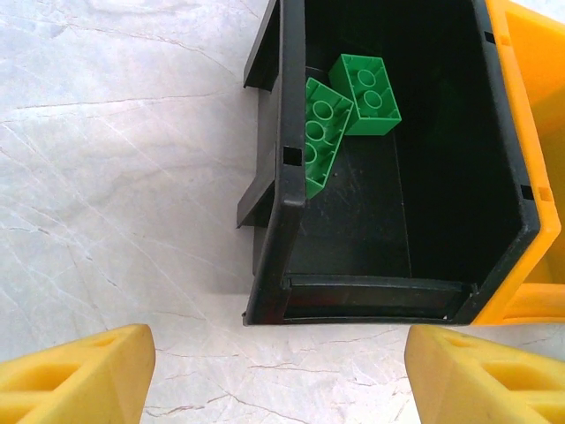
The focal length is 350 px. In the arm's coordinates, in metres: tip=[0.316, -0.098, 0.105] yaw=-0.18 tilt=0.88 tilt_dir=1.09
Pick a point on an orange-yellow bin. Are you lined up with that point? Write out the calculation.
Orange-yellow bin: at (531, 40)
Where the gripper would land if lowered straight down: (219, 346)
Gap right in the image ≈ 0.167 m
Gap up in the image ≈ 0.175 m
Image right, in the arm's axes = (cos(yaw), sin(yaw)) = (cos(-0.18), sin(-0.18)) = (0.984, -0.179)
Image up, in the arm's axes = (-sin(yaw), cos(yaw)) = (0.179, 0.984)
Move = gap right × image right + gap up × image up = 0.167 × (0.984, -0.179) + 0.175 × (0.179, 0.984) = (0.196, 0.142) m
Goal = tip + move = (0.316, -0.098) + (0.196, 0.142) = (0.512, 0.044) m
Distance to move = √(0.196² + 0.142²) = 0.242 m
Lined up (within 0.02 m)? 0.242 ≥ 0.02, so no
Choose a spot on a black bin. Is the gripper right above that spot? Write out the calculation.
Black bin: at (422, 220)
Where the gripper would land if lowered straight down: (219, 346)
Gap right in the image ≈ 0.114 m
Gap up in the image ≈ 0.071 m
Image right, in the arm's axes = (cos(yaw), sin(yaw)) = (cos(-0.18), sin(-0.18)) = (0.984, -0.179)
Image up, in the arm's axes = (-sin(yaw), cos(yaw)) = (0.179, 0.984)
Move = gap right × image right + gap up × image up = 0.114 × (0.984, -0.179) + 0.071 × (0.179, 0.984) = (0.125, 0.049) m
Goal = tip + move = (0.316, -0.098) + (0.125, 0.049) = (0.441, -0.049) m
Distance to move = √(0.125² + 0.049²) = 0.134 m
Lined up (within 0.02 m)? 0.134 ≥ 0.02, so no
